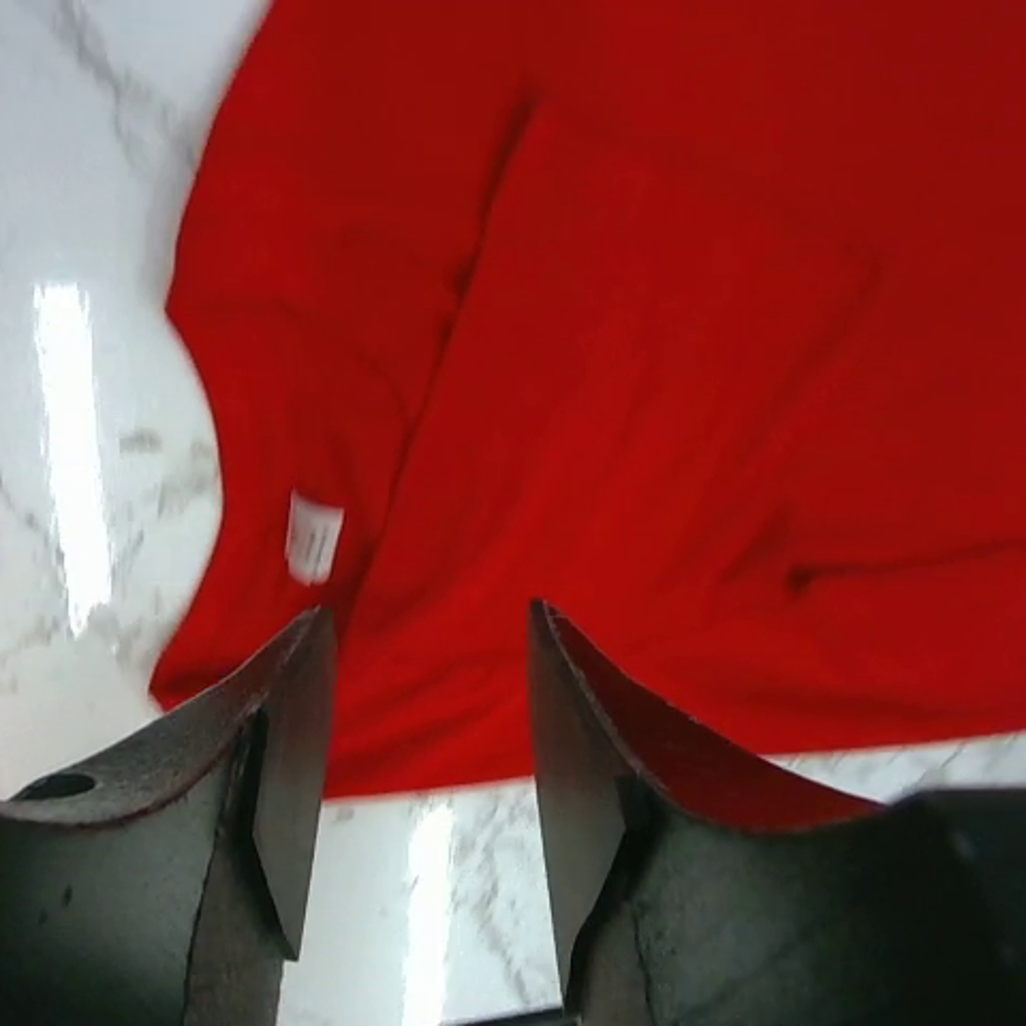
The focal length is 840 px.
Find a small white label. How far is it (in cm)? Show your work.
Position in the image: (317, 524)
Opposite edges: (307, 585), (317, 506)
Apparent span = sqrt((317 - 307)^2 + (585 - 506)^2) = 80 px
Actual span ≈ 3.0 cm
Distance from the camera = focal length * actual span / apparent span = 840 * 3.0 / 80 = 31.5 cm
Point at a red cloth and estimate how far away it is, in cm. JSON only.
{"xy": [682, 321], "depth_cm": 31.5}
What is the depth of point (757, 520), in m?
0.354
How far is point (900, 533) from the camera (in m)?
0.379
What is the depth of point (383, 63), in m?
0.267
